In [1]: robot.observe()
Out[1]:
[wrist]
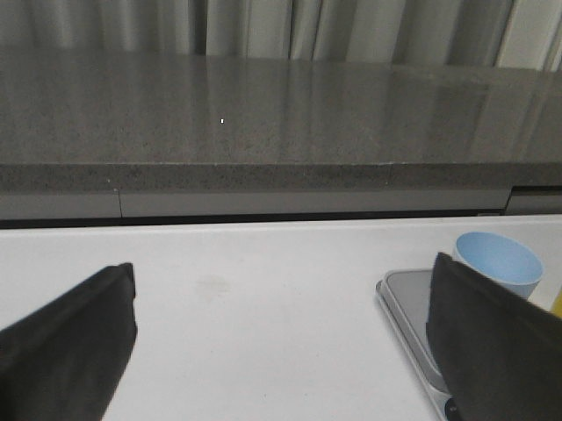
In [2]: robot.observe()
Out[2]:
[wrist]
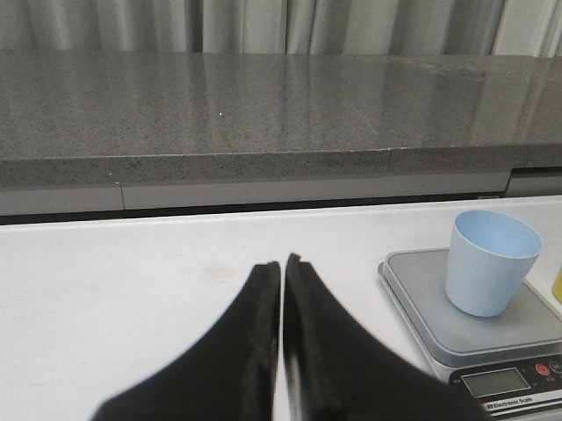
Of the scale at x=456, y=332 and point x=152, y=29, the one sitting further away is point x=152, y=29.
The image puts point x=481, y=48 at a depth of 124.2 cm.
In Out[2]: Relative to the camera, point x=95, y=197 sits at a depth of 58.5 cm.
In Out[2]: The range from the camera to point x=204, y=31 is 108.7 cm.
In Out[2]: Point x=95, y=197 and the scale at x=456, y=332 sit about 46.8 cm from each other.
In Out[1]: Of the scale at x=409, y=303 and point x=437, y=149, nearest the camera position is the scale at x=409, y=303.
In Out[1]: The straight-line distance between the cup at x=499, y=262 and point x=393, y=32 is 88.4 cm.
